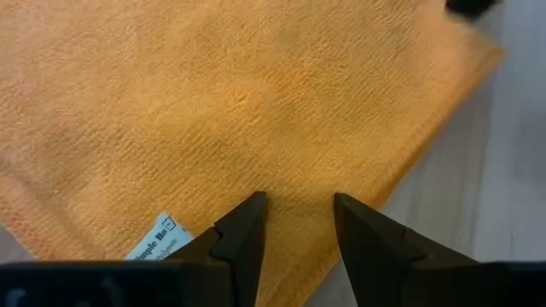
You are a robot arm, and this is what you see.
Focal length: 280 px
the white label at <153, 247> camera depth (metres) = 0.103
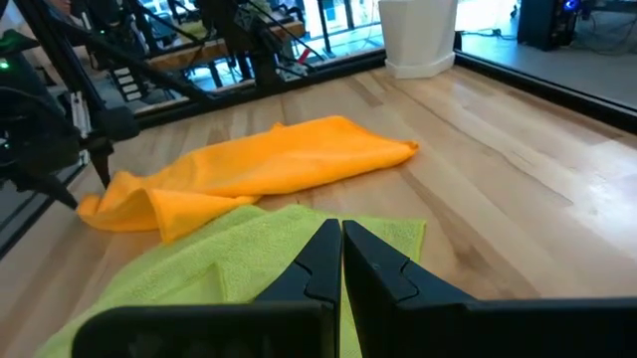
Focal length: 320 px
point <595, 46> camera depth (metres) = 2.769
